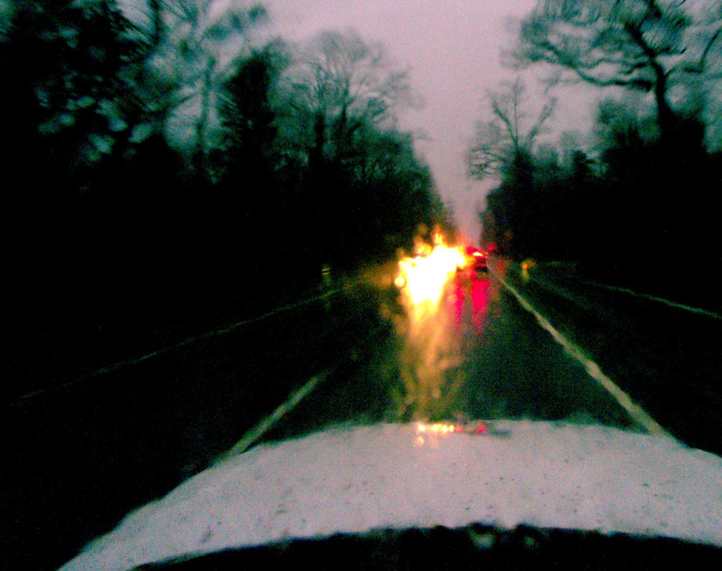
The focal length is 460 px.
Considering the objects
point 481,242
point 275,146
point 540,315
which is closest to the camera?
point 540,315

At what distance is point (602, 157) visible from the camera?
3223 cm

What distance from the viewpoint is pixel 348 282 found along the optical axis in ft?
78.0

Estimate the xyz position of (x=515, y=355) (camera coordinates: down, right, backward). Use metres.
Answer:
(1.00, 2.19, -6.39)

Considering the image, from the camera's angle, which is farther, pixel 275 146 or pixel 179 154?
pixel 275 146

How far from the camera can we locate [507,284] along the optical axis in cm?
1781

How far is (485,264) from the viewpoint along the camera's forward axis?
22333 millimetres

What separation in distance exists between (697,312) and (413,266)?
101 feet

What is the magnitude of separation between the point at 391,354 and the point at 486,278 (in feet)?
53.9

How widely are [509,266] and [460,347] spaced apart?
12815 mm

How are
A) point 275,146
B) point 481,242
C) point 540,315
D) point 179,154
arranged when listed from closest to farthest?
point 540,315 < point 481,242 < point 179,154 < point 275,146

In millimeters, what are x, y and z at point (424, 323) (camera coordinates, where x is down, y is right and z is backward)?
(752, 1266, -9201)

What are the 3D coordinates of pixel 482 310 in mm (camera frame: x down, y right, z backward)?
(1290, 6010, -22437)

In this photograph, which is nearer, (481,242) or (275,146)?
(481,242)

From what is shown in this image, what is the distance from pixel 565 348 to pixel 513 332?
4.35 ft

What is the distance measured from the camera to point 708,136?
18208 millimetres

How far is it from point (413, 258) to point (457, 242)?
1698 centimetres

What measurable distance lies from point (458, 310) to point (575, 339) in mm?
16003

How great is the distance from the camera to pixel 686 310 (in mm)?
9614

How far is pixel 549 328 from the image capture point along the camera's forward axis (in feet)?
26.9

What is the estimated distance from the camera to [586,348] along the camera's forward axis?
6.26m

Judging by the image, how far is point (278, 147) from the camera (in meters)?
32.3

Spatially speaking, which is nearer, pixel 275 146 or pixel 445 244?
pixel 445 244
